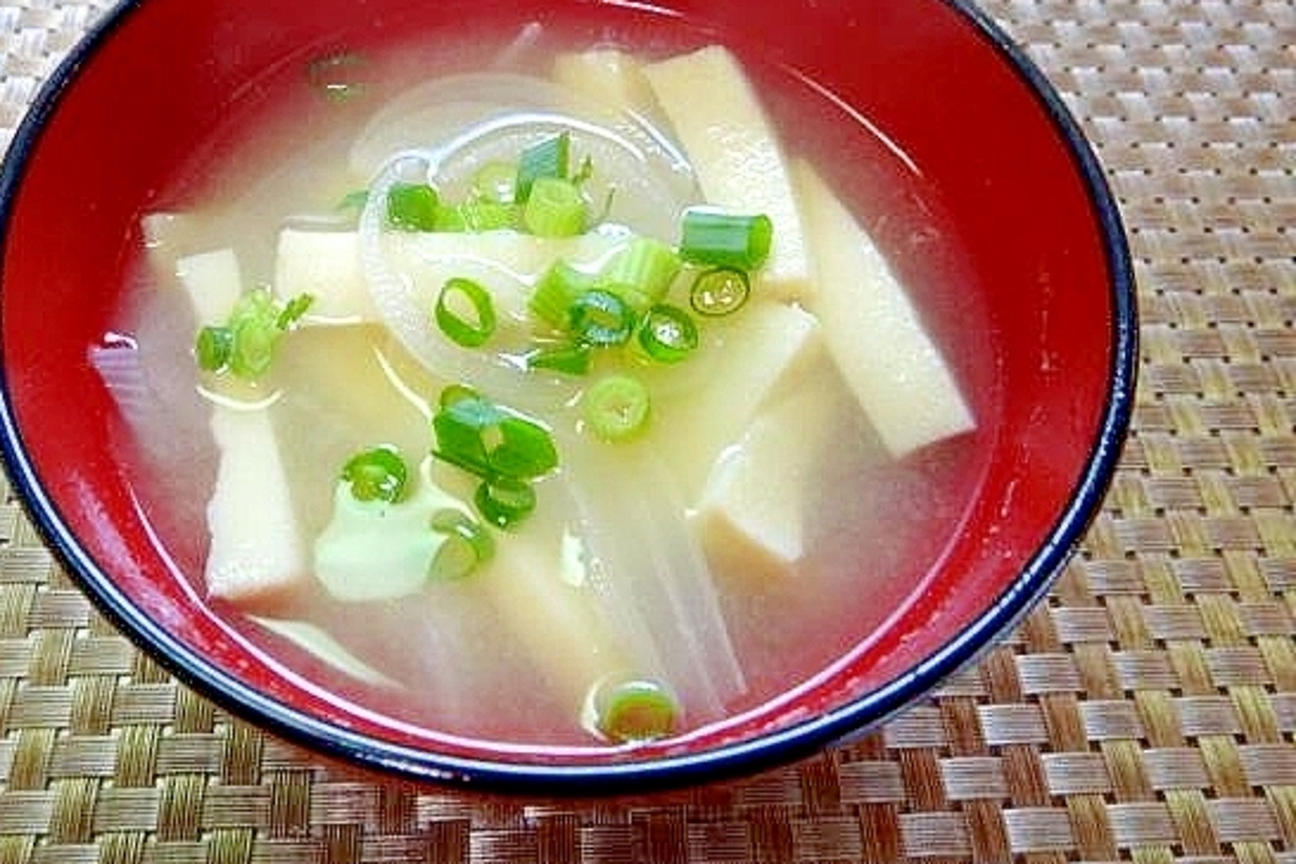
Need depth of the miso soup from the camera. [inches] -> 9.2 inches
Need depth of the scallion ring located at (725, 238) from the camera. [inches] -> 9.3 inches
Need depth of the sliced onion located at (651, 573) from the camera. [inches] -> 8.8 inches
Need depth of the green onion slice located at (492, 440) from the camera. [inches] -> 8.8 inches
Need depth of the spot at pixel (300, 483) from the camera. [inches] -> 9.1 inches
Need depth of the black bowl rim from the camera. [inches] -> 7.2 inches
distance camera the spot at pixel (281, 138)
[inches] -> 10.3 inches
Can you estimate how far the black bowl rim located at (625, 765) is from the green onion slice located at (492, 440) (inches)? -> 2.0 inches
